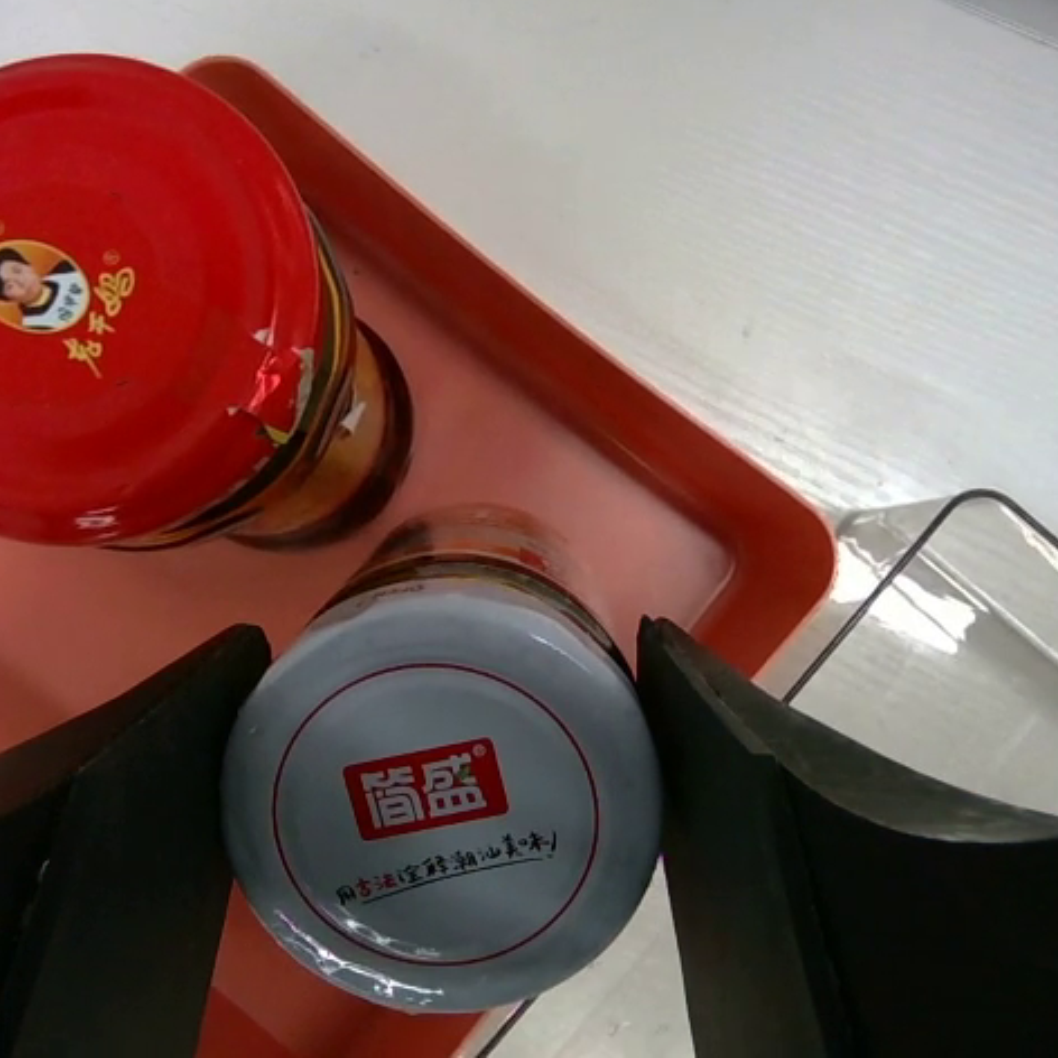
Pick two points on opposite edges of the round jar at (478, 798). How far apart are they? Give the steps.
True span ≈ 5.6 cm
Edges: (303, 636), (619, 928)
Span in pixels = √((619 − 303)² + (928 − 636)²) = 430 px
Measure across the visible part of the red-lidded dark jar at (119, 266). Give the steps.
True span ≈ 6.5 cm
Edges: (116, 58), (125, 546)
Span in pixels = √((125 − 116)² + (546 − 58)²) = 488 px
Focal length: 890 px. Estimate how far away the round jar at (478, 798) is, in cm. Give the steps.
Distance = focal length × true span / span in pixels = 890 × 5.6 / 430 = 11.6 cm
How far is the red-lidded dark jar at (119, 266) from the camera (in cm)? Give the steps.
Distance = focal length × true span / span in pixels = 890 × 6.5 / 488 = 11.9 cm
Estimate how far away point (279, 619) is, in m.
0.25
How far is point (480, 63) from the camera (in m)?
0.26
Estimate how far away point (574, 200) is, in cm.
25.2
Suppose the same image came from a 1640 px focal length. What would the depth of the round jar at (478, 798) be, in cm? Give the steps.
Distance = focal length × true span / span in pixels = 1640 × 5.6 / 430 = 21.4 cm
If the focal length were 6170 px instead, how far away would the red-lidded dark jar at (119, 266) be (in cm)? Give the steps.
Distance = focal length × true span / span in pixels = 6170 × 6.5 / 488 = 82.2 cm
